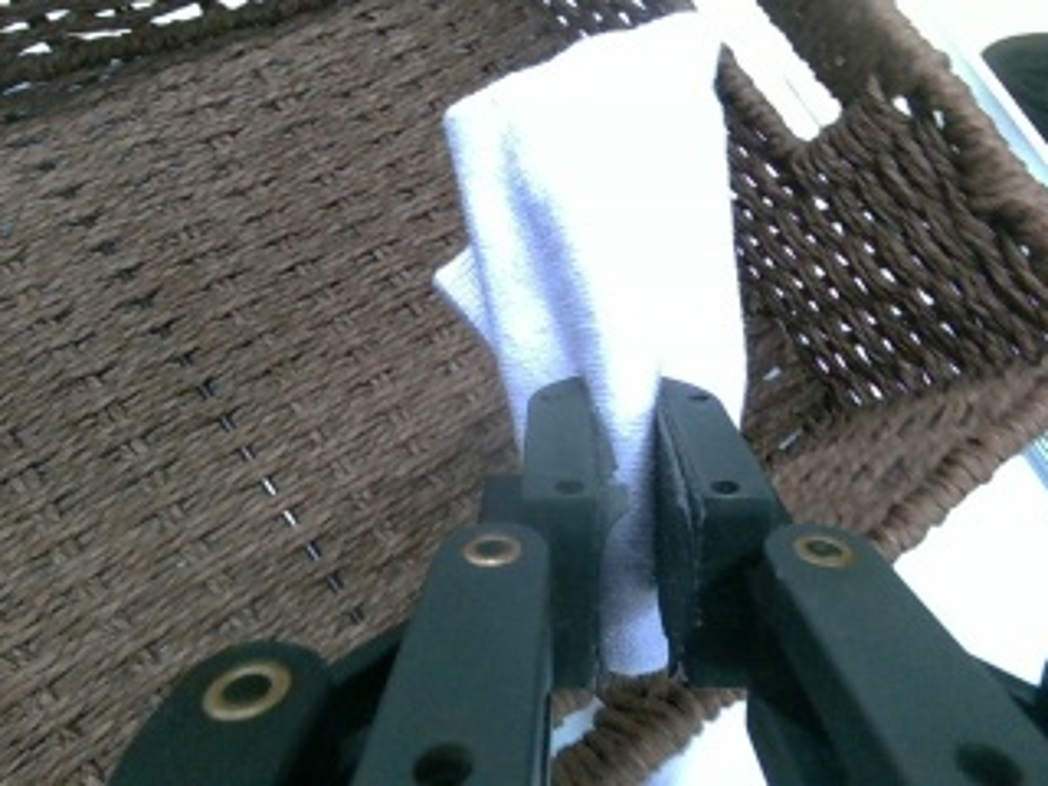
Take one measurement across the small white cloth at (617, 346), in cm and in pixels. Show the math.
Physical span: about 4.2 cm
Edge pixels: (499, 356), (740, 336)
Span in pixels = sqrt((740 - 499)^2 + (356 - 336)^2) = 242 px
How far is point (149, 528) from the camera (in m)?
0.211
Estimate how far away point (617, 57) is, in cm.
11.1
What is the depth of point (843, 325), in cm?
24.8
